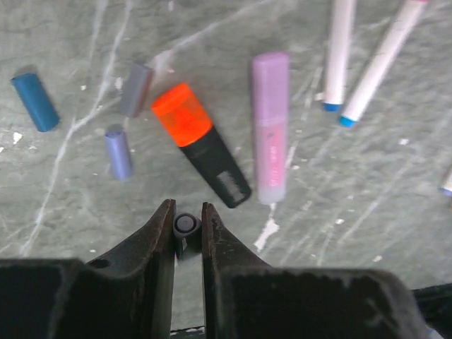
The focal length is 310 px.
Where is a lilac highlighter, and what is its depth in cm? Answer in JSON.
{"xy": [270, 63], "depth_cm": 18.2}
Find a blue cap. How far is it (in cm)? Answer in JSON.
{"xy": [27, 82], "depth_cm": 15.8}
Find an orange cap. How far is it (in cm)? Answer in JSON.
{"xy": [181, 113], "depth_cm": 18.3}
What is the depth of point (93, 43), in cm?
16.6
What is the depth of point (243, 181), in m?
0.23
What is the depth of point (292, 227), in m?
0.29
